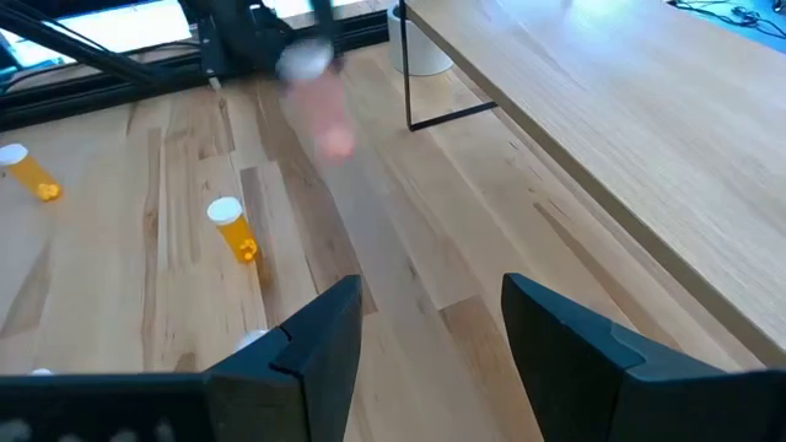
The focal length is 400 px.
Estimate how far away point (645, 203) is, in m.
0.190
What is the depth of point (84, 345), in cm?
31.5
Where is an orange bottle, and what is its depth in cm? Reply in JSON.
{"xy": [17, 160], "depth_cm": 39.1}
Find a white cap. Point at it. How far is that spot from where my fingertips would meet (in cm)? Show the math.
Where the fingertips would meet: pixel (440, 289), depth ≈ 10.9 cm
White cap: pixel (225, 209), depth ≈ 32.4 cm
Ahead = object depth - fingertip depth = 32.4 - 10.9 = 21.5 cm
Right of the fingertips ≈ -15.5 cm
Down from the fingertips ≈ -2.9 cm
Total distance = sqrt(ahead^2 + right^2 + down^2) = sqrt(21.5^2 + (-15.5)^2 + (-2.9)^2) = 26.7 cm
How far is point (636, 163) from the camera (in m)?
0.209
